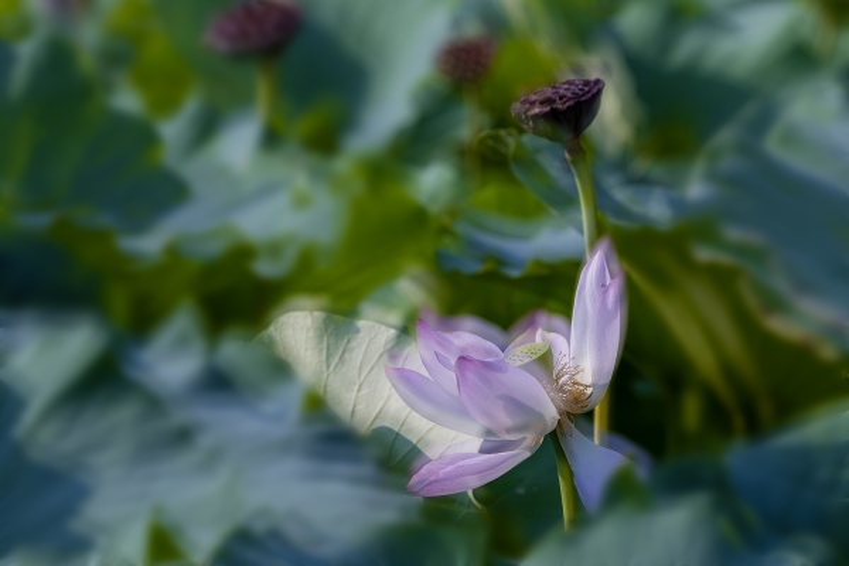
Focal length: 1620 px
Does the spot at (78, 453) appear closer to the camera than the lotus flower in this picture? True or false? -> False
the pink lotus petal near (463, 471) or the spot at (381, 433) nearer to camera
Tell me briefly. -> Going with the pink lotus petal near (463, 471).
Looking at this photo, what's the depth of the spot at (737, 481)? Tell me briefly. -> Estimated at 1.62 m.
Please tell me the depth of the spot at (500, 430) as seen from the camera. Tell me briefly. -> Roughly 1.40 m.
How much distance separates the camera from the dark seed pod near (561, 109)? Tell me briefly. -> Maybe 1.49 m.
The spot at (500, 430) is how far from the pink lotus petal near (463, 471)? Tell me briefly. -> 0.05 m
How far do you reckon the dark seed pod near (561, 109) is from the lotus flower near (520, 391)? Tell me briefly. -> Estimated: 0.28 m.
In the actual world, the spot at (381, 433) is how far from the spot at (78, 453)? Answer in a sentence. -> It comes to 0.56 m.
